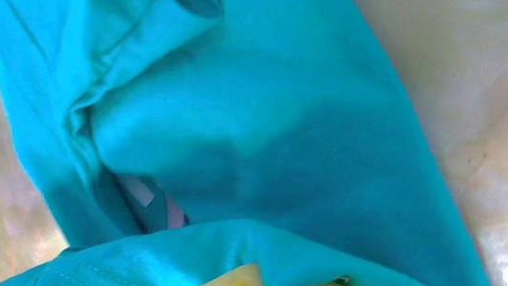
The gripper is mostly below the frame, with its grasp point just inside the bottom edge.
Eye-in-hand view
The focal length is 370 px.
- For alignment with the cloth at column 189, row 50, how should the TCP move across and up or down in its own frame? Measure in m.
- Left: 0.029 m; up: 0.044 m
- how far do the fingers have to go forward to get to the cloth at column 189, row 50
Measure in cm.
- 7.0 cm
